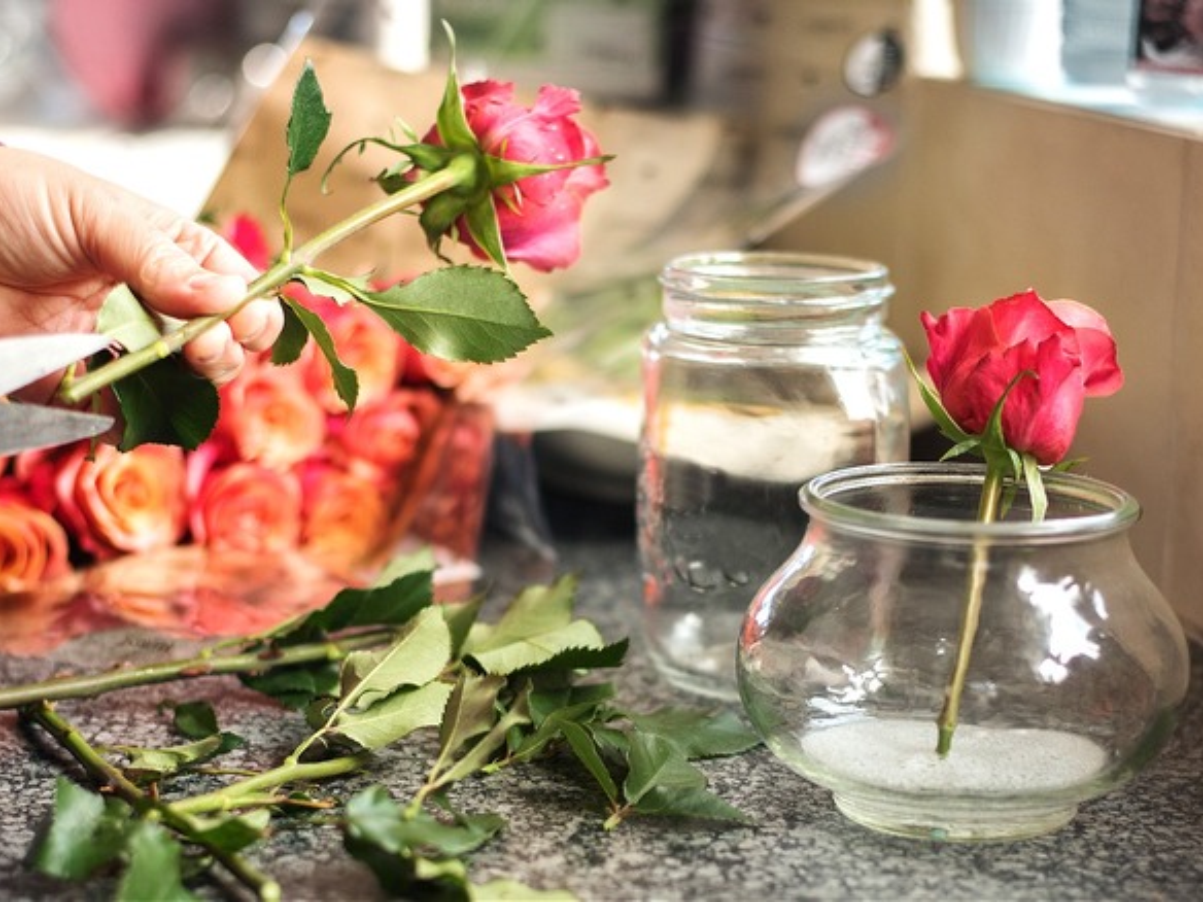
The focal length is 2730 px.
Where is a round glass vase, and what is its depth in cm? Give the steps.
Location: (903, 653)
Edges: (742, 633), (1187, 670)
Apparent span = sqrt((1187 - 742)^2 + (670 - 633)^2) = 447 px
Real span: about 14.1 cm
Distance from the camera = focal length * real span / apparent span = 2730 * 14.1 / 447 = 86.1 cm
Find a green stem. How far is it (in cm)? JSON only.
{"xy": [17, 697], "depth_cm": 96.6}
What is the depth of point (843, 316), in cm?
102.5
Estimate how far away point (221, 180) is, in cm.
129.7
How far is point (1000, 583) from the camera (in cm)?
85.8
